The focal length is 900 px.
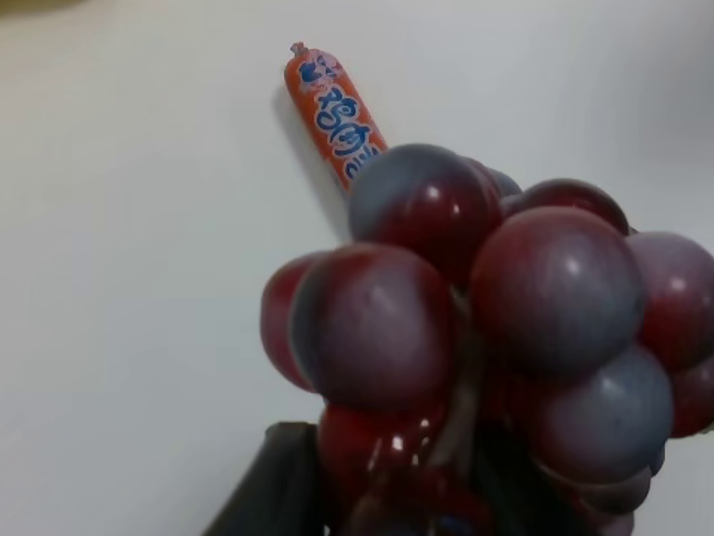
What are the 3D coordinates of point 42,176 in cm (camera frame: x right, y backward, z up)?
(-15.1, -43.9, 4.4)

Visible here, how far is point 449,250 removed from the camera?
105 millimetres

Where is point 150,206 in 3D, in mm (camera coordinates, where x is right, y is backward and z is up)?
(-98, -433, 29)

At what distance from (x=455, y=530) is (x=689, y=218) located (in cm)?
35.4

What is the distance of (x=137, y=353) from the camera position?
16.70 inches

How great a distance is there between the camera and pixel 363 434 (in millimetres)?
98

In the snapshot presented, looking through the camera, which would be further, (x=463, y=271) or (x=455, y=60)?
(x=455, y=60)

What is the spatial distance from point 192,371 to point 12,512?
0.341 ft

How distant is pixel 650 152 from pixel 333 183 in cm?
14.6

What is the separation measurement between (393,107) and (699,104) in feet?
0.457

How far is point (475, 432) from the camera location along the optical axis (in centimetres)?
10.9

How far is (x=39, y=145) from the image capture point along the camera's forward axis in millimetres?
441

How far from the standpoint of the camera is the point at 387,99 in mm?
429

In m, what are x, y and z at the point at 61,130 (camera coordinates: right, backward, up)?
(-0.142, -0.441, 0.066)

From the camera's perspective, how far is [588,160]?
0.417m

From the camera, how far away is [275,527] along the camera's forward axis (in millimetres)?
90

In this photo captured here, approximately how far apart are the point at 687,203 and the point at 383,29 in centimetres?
16.2

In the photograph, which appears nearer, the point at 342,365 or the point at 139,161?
the point at 342,365

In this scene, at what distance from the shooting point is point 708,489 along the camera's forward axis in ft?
1.293
